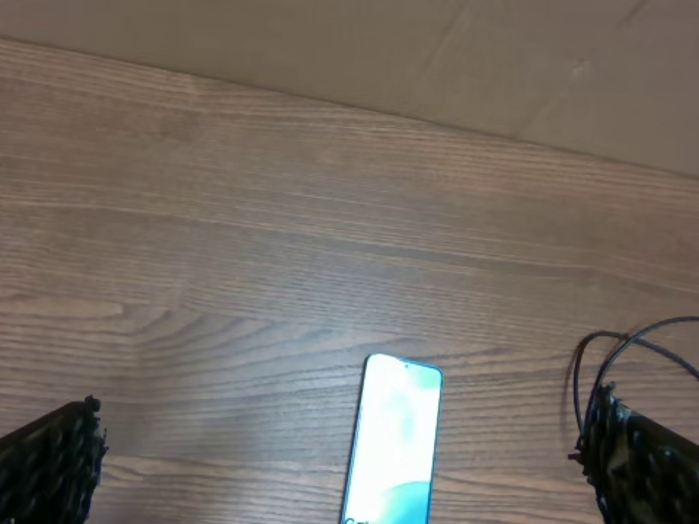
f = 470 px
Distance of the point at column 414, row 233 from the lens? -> Approximately 50 centimetres
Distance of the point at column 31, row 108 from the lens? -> Approximately 44 centimetres
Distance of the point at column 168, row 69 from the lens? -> Approximately 49 centimetres
